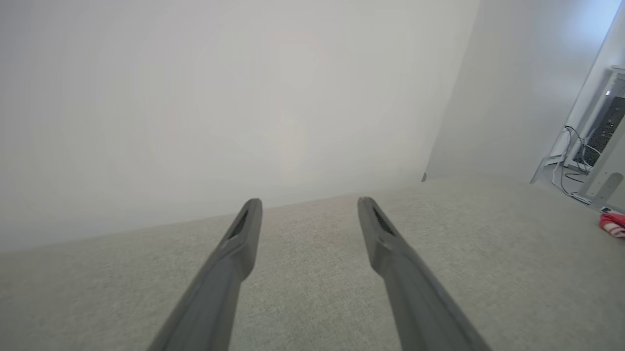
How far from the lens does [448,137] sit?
0.697m

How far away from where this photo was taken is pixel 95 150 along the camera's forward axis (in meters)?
0.339

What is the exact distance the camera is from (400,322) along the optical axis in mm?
66

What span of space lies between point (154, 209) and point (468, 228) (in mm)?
477

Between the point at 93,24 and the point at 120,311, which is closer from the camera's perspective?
the point at 120,311

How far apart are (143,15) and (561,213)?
647 mm

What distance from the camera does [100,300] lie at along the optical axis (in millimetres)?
185

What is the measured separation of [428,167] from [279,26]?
1.875 ft

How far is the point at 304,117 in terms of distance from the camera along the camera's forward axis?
18.32 inches

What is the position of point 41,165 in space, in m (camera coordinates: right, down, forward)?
(-0.369, -0.001, 0.317)

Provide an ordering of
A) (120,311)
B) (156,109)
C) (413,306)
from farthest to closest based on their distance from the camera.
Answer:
(156,109) → (120,311) → (413,306)

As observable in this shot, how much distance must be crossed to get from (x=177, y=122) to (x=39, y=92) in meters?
0.158

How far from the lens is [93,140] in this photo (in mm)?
333

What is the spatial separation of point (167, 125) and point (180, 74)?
0.081m

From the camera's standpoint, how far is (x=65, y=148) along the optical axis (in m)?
0.322

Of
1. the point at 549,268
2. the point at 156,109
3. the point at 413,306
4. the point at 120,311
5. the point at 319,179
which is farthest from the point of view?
the point at 319,179

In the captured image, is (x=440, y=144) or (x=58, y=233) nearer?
(x=58, y=233)

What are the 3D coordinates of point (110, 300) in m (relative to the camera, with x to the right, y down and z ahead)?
(-0.160, 0.107, 0.186)

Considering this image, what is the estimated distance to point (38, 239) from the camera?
34.7 cm

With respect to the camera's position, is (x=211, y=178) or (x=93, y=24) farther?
(x=211, y=178)

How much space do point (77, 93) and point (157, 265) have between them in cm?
25.1

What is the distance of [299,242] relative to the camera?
0.859 feet

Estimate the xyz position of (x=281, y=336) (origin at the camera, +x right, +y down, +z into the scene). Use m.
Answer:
(-0.021, 0.119, 0.167)
